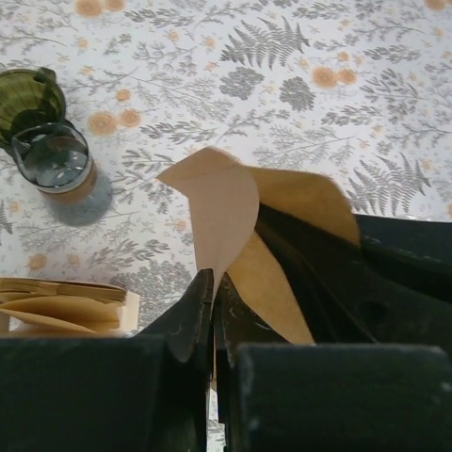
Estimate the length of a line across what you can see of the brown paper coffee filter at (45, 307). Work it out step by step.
Real size ~ 12.5 cm
Endpoints: (1, 305), (116, 312)
Size in pixels = sqrt((116 - 1)**2 + (312 - 305)**2) = 115 px
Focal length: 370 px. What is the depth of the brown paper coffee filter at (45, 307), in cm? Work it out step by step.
Depth = focal length * real size / size in pixels = 370 * 12.5 / 115 = 40.2 cm
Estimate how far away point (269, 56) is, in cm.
58.9
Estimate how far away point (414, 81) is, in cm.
61.7
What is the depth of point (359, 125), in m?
0.580
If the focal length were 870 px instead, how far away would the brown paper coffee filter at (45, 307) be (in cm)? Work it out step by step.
Depth = focal length * real size / size in pixels = 870 * 12.5 / 115 = 94.6 cm
